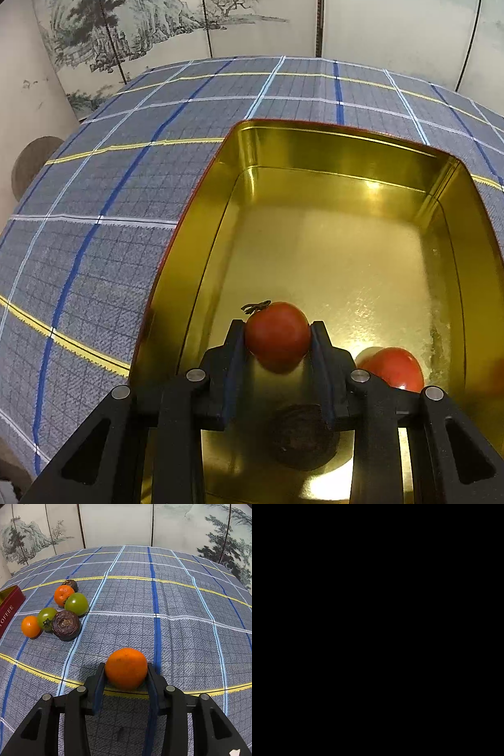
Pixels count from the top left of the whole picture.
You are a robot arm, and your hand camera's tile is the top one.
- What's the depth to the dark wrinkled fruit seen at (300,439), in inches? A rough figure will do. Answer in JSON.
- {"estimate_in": 3}
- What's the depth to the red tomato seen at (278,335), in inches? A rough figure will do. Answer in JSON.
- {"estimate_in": 4}
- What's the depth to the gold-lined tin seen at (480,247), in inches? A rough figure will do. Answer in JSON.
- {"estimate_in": 4}
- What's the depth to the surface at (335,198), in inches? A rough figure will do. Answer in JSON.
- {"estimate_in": 7}
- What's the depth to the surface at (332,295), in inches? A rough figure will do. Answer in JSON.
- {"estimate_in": 6}
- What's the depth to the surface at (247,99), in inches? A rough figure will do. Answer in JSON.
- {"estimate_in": 11}
